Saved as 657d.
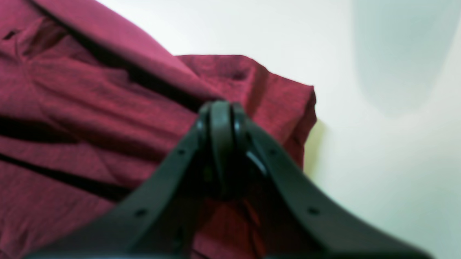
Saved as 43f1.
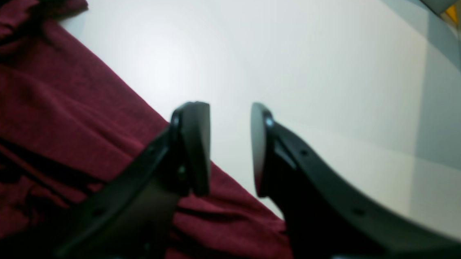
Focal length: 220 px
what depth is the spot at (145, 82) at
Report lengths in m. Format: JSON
{"result_m": 0.208}
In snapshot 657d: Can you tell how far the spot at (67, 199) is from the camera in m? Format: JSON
{"result_m": 0.158}
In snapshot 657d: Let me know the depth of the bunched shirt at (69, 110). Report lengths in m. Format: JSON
{"result_m": 0.159}
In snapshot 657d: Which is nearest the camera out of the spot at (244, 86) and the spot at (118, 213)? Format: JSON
{"result": "spot at (118, 213)"}
